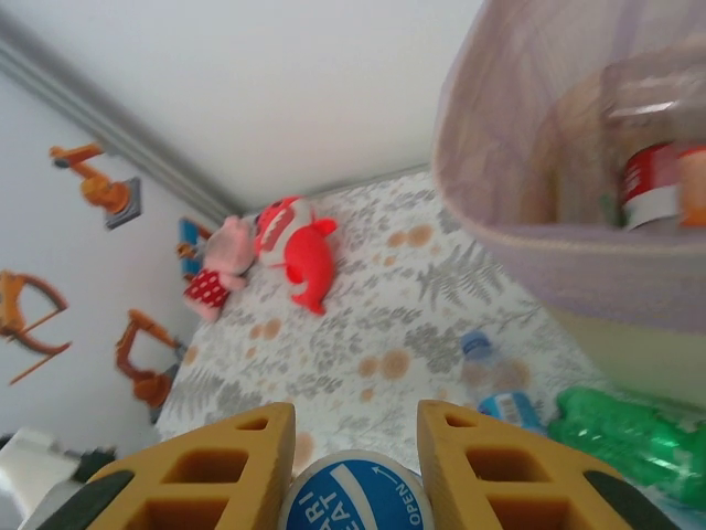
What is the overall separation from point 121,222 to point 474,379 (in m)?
0.730

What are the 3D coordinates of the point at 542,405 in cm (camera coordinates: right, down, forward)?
(18.6, 14.0, 42.8)

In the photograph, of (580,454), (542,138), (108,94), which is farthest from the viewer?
(108,94)

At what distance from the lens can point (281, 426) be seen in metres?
0.078

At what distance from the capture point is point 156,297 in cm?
89.7

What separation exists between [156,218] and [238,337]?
338 mm

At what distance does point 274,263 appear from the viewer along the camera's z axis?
737 millimetres

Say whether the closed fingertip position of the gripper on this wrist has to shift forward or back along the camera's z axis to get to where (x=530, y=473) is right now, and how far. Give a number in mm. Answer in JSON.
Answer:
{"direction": "back", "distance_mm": 25}

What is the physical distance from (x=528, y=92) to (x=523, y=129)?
28mm

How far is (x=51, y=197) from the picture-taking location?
761mm

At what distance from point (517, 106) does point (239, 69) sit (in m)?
0.522

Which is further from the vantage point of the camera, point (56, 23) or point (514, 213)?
point (56, 23)

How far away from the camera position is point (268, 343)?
0.722m

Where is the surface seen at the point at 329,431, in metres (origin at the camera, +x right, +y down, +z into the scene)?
(-0.032, 0.217, 0.562)

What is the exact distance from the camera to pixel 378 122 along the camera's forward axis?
28.00 inches

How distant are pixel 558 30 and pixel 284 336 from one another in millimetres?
554

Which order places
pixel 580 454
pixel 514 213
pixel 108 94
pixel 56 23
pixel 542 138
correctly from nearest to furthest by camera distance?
pixel 580 454
pixel 514 213
pixel 542 138
pixel 56 23
pixel 108 94

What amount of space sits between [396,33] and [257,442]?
59.7 centimetres

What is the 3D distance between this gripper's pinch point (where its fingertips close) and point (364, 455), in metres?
0.016

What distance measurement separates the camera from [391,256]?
655 mm

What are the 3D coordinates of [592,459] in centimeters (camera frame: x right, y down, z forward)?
(3.7, 3.1, 6.7)

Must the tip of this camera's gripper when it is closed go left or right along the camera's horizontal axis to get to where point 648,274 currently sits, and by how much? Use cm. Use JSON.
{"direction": "right", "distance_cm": 10.9}

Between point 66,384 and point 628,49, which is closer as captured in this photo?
point 628,49

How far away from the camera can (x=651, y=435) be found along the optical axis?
1.059 feet

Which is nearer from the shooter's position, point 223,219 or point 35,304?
point 35,304

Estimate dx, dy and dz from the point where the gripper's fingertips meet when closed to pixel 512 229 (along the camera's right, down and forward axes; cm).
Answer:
(6.9, -4.9, 9.7)

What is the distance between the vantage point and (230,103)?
763 millimetres
